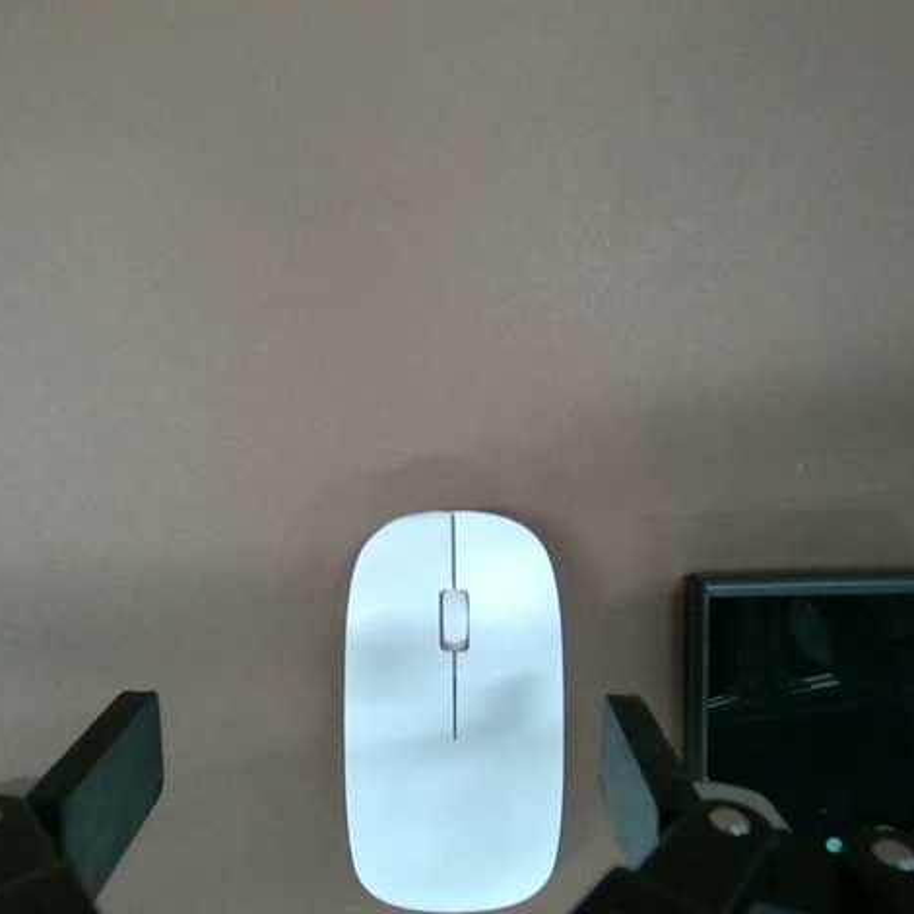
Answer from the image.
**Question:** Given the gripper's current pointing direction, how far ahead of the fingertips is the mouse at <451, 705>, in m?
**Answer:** Roughly 0.024 m

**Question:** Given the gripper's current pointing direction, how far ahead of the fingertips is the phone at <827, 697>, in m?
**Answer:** Roughly 0.036 m

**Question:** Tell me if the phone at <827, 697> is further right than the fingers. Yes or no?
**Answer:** Yes

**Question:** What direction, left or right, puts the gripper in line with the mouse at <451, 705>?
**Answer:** Right

